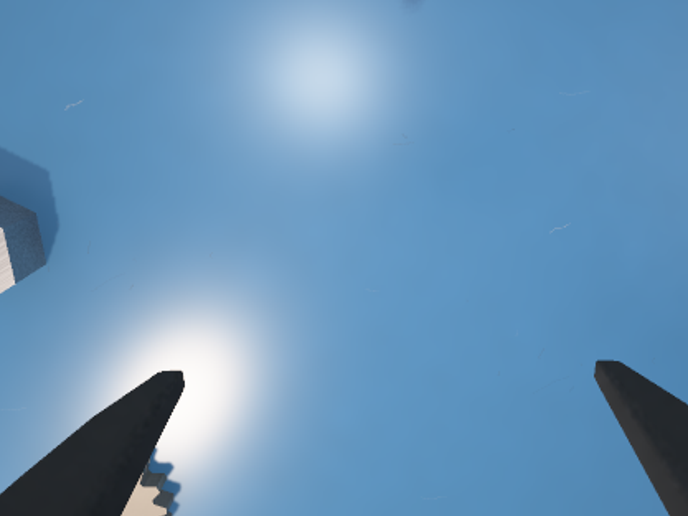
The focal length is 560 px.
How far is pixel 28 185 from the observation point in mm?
196

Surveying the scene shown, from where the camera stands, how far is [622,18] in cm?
15.9

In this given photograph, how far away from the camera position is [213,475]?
0.769 feet

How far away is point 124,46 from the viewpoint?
0.579ft

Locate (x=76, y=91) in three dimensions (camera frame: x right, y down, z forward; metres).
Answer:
(-0.084, -0.053, 0.183)

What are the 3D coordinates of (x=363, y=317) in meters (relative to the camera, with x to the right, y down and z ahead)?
(0.008, 0.021, 0.204)

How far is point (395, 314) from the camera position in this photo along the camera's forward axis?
0.202 m

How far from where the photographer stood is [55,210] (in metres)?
0.199

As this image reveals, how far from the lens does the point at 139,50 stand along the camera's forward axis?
0.578 ft

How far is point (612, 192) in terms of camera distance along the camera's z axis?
0.179 metres

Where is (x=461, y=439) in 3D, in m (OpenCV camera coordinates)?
(0.046, 0.069, 0.219)

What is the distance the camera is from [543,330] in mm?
200
